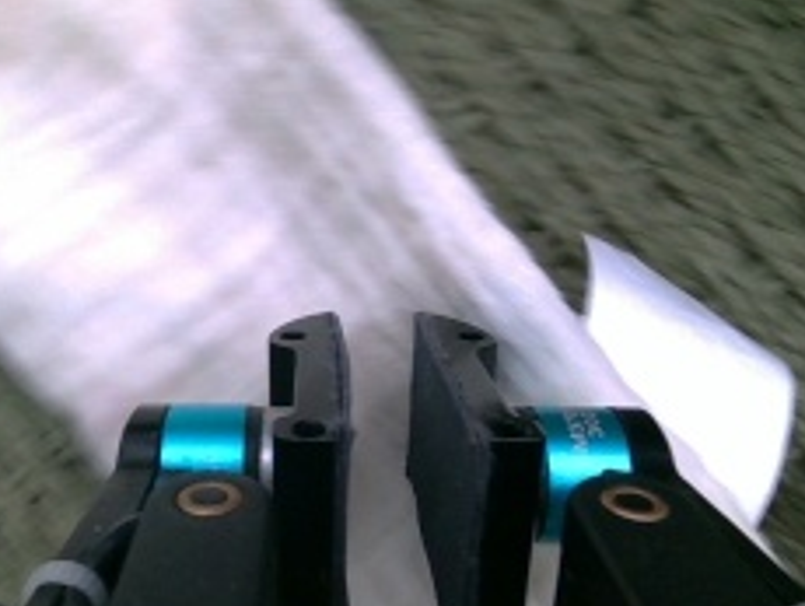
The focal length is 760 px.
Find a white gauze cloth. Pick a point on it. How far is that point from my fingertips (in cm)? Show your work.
Where the fingertips would meet: pixel (366, 393), depth ≈ 11.4 cm
White gauze cloth: pixel (134, 134), depth ≈ 13.1 cm
Forward = object depth − fingertip depth = 13.1 − 11.4 = 1.7 cm
Right of the fingertips ≈ -3.8 cm
Down from the fingertips ≈ -4.3 cm
Total distance = √(forward² + right² + down²) = √(1.7² + (-3.8)² + (-4.3)²) = 6.0 cm
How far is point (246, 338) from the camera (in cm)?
13.3
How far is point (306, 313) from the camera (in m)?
0.13
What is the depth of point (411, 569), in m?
0.12
